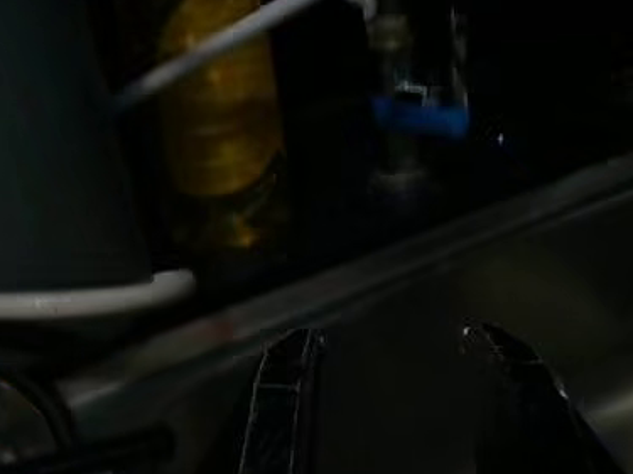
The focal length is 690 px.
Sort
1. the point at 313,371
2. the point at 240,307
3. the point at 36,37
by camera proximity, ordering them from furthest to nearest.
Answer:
the point at 240,307, the point at 36,37, the point at 313,371

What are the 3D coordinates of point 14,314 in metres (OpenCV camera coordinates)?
(-0.124, 0.032, 0.287)

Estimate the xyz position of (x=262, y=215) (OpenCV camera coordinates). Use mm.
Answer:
(-34, -14, 432)

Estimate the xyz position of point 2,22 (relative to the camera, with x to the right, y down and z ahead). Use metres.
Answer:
(-0.123, -0.084, 0.278)

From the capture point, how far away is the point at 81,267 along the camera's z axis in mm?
329

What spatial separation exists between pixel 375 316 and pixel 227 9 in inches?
7.57

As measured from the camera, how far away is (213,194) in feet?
1.39

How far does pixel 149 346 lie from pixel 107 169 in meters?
0.10

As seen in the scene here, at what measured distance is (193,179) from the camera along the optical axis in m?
0.42

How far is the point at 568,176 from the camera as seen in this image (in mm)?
469

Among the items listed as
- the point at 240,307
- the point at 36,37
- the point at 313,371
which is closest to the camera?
the point at 313,371

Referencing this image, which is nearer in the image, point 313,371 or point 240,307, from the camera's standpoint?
point 313,371

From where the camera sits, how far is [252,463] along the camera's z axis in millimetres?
74

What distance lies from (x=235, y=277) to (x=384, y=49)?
0.17 m

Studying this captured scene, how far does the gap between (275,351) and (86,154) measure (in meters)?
0.25

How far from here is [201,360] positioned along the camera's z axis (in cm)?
37.1

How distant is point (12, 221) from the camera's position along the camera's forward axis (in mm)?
306

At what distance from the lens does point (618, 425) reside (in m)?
0.52

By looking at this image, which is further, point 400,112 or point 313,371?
point 400,112

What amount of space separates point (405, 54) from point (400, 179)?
0.08 meters

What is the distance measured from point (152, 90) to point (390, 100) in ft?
0.48

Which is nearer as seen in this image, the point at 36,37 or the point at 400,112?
the point at 36,37

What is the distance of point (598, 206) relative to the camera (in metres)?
0.47
